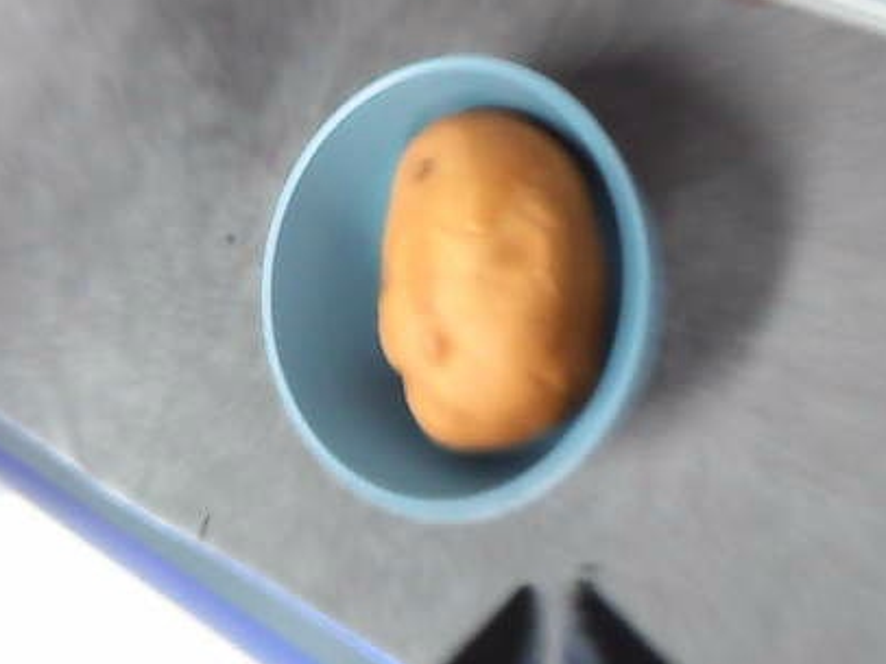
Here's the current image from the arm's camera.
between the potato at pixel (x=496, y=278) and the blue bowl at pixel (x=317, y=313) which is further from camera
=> Comparing how far the potato at pixel (x=496, y=278) and the blue bowl at pixel (x=317, y=313) are from the camera, the farther is the blue bowl.
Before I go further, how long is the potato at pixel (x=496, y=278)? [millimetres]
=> Judging from the image, the potato at pixel (x=496, y=278) is about 92 mm long.
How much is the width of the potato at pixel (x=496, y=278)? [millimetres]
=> A grasp on the potato at pixel (x=496, y=278) requires a jaw opening of about 61 mm.
